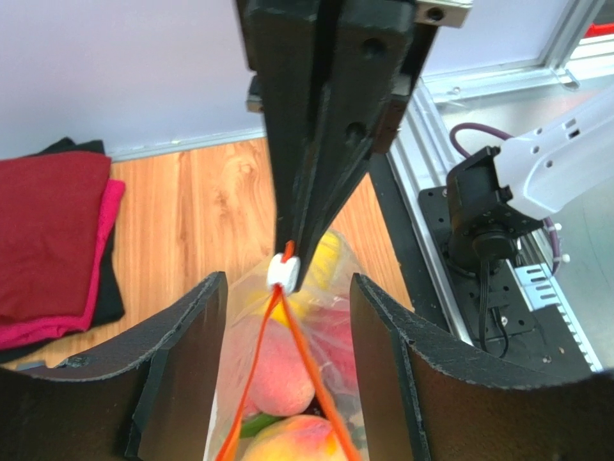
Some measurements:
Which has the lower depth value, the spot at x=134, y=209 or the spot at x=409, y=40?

The spot at x=409, y=40.

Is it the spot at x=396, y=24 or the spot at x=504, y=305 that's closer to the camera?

The spot at x=396, y=24.

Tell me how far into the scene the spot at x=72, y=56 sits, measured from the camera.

About 0.511 m.

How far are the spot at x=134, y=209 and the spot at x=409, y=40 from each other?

About 0.503 m.

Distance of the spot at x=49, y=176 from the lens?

About 0.537 m.

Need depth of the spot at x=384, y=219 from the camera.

About 0.547 m.

